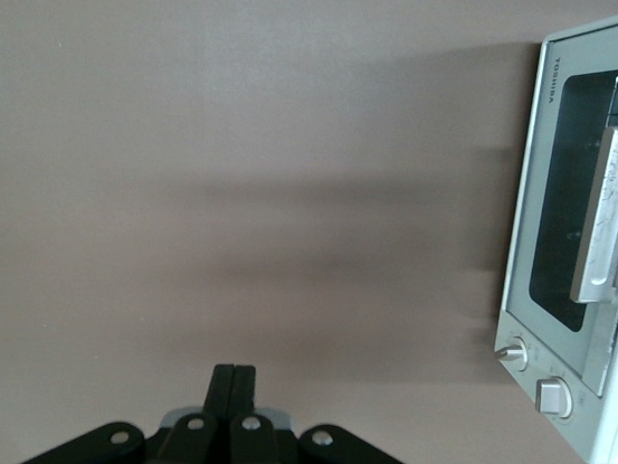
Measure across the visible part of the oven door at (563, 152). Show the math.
True span ≈ 30.2 cm
Edge pixels: (561, 358), (565, 38)
Apparent span = √((565 − 561)² + (358 − 38)²) = 320 px
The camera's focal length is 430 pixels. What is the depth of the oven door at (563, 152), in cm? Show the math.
Distance = focal length × true span ÷ apparent span = 430 × 30.2 ÷ 320 = 40.6 cm
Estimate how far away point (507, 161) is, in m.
0.49
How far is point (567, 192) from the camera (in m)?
0.40
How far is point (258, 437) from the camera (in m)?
0.10
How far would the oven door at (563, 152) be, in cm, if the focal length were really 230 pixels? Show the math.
Distance = focal length × true span ÷ apparent span = 230 × 30.2 ÷ 320 = 21.7 cm
